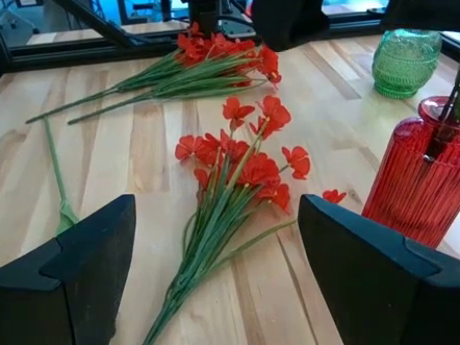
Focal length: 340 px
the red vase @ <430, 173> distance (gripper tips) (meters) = 0.151
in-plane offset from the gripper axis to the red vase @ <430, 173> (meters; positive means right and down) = (0.125, 0.022)
